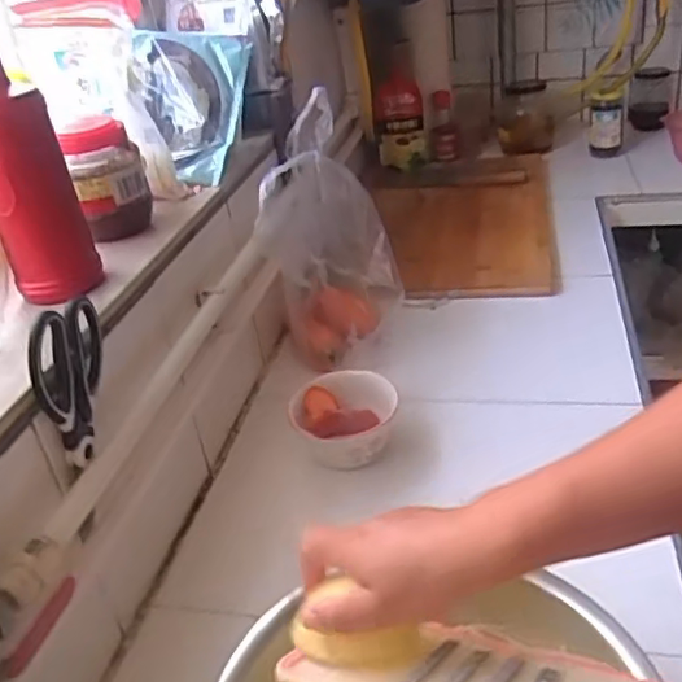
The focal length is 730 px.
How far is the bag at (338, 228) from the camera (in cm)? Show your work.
Edges: (317, 88), (326, 369)
Physical size ~ 34.1 cm
Size in pixels = sqrt((326 - 317)**2 + (369 - 88)**2) = 281 px
Distance = focal length * physical size / size in pixels = 730 * 34.1 / 281 = 88.6 cm
